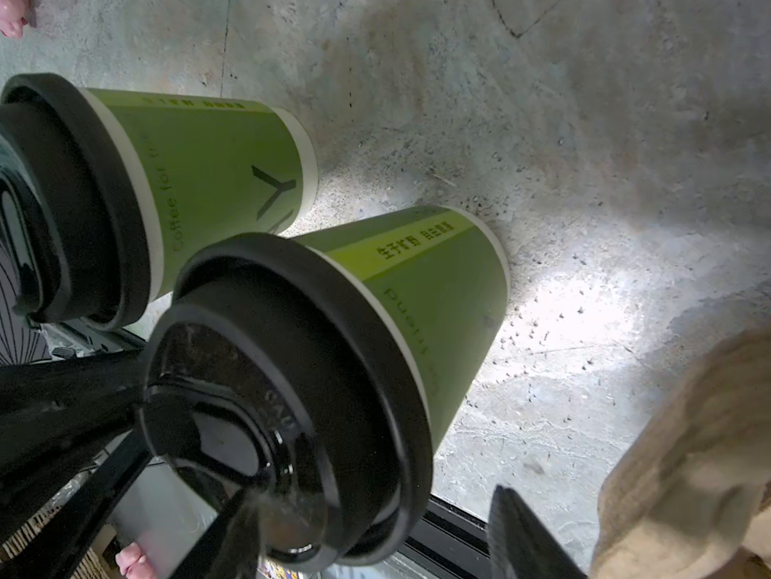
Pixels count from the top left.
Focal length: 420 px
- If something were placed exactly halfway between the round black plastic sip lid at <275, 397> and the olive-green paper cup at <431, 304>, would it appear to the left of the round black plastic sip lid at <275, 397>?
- No.
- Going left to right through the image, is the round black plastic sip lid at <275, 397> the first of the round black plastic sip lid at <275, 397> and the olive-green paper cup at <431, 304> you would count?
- Yes.
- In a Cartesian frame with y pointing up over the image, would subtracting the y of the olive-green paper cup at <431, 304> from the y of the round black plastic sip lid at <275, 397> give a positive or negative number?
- Negative.
